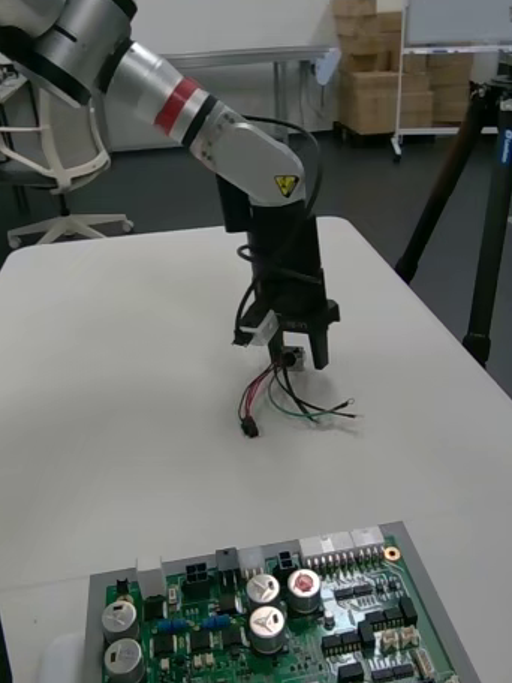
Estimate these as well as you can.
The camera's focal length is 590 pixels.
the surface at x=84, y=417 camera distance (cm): 71.6
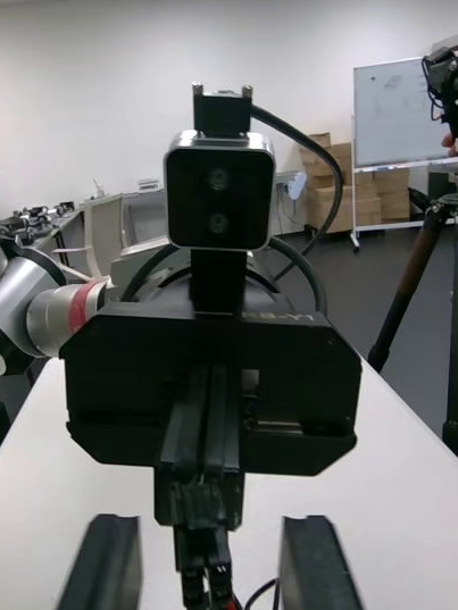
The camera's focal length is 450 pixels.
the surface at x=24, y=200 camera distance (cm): 445.3
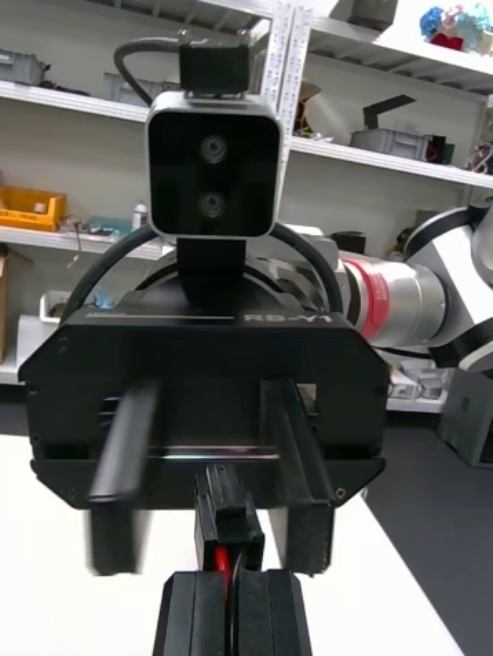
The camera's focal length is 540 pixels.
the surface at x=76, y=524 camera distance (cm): 67.9
